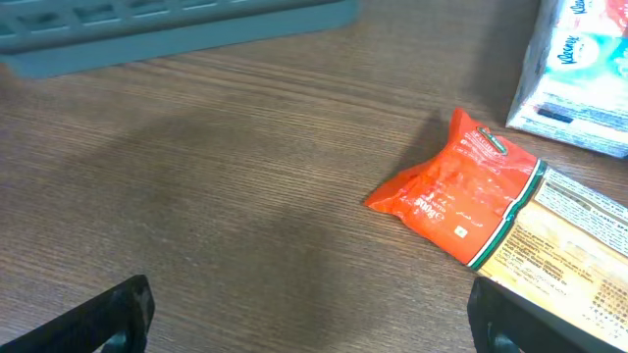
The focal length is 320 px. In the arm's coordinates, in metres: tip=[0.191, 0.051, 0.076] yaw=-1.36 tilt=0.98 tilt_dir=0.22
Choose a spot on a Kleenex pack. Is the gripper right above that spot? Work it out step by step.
Kleenex pack: at (570, 106)
Spot straight below the gripper: (313, 326)
Offset right in the picture ~ 0.160 m
Offset up in the picture ~ 0.121 m
Picture right, in the arm's axes = (cos(yaw), sin(yaw)) = (cos(-1.36), sin(-1.36)) = (0.209, -0.978)
Picture up, in the arm's axes = (-sin(yaw), cos(yaw)) = (0.978, 0.209)
Move = offset right * picture right + offset up * picture up = 0.160 * (0.209, -0.978) + 0.121 * (0.978, 0.209) = (0.152, -0.131) m
New position = tip + move = (0.191, 0.051) + (0.152, -0.131) = (0.343, -0.080) m
Length of the move = sqrt(0.152**2 + (-0.131)**2) = 0.201 m
Lined up (within 0.02 m)? 0.201 >= 0.02, so no
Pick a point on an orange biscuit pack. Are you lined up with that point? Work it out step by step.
Orange biscuit pack: at (524, 225)
Spot straight below the gripper: (313, 326)
Offset right in the picture ~ 0.110 m
Offset up in the picture ~ 0.045 m
Picture right, in the arm's axes = (cos(yaw), sin(yaw)) = (cos(-1.36), sin(-1.36)) = (0.209, -0.978)
Picture up, in the arm's axes = (-sin(yaw), cos(yaw)) = (0.978, 0.209)
Move = offset right * picture right + offset up * picture up = 0.110 * (0.209, -0.978) + 0.045 * (0.978, 0.209) = (0.067, -0.098) m
New position = tip + move = (0.191, 0.051) + (0.067, -0.098) = (0.258, -0.047) m
Length of the move = sqrt(0.067**2 + (-0.098)**2) = 0.119 m
Lined up (within 0.02 m)? 0.119 >= 0.02, so no
